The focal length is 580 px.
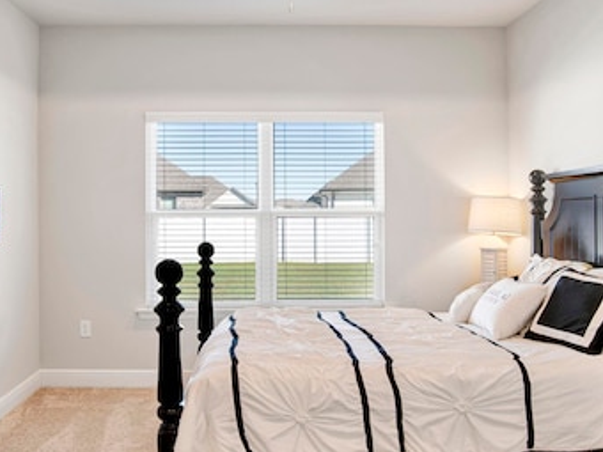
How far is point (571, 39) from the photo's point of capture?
356 centimetres

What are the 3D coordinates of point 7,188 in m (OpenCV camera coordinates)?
(-1.92, -0.24, 3.68)

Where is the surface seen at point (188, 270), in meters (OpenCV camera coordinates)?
(-0.87, 0.34, 4.42)

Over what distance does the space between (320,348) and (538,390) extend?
0.88 m

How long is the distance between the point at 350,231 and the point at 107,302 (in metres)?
1.90

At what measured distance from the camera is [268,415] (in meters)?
2.24

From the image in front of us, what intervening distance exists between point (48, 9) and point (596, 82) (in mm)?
3473

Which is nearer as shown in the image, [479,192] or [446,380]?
[446,380]

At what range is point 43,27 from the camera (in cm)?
415

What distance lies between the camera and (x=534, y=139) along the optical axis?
4.05 metres

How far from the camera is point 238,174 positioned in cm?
439

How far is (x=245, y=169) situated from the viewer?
4.39m

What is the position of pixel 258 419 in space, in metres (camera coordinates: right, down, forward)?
(-0.17, 0.73, 2.23)

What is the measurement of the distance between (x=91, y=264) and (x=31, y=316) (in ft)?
1.78

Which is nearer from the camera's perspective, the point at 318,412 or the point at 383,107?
the point at 318,412

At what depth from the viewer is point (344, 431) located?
227 cm

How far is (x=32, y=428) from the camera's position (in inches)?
134

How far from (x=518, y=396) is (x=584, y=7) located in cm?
233

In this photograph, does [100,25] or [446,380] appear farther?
[100,25]

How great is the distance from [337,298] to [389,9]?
6.97 feet
